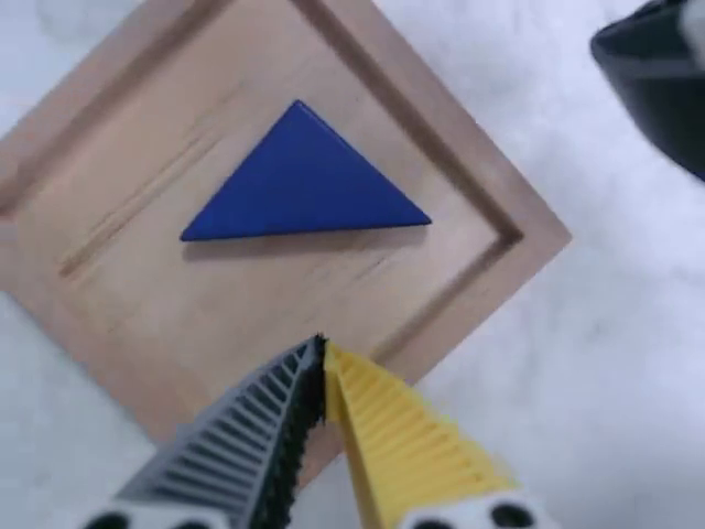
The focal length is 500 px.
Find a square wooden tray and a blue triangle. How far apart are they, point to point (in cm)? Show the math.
Square wooden tray: pixel (111, 165), depth ≈ 14.3 cm
Blue triangle: pixel (302, 181), depth ≈ 13.8 cm
Gap in the image plane ≈ 5.5 cm
Depth gap = 14.3 - 13.8 = 0.5 cm
Distance = sqrt(gap in the image plane^2 + depth gap^2) = sqrt(5.5^2 + 0.5^2) = 5.5 cm
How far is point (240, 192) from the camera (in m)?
0.138
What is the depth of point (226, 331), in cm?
14.5
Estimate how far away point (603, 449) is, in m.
0.150
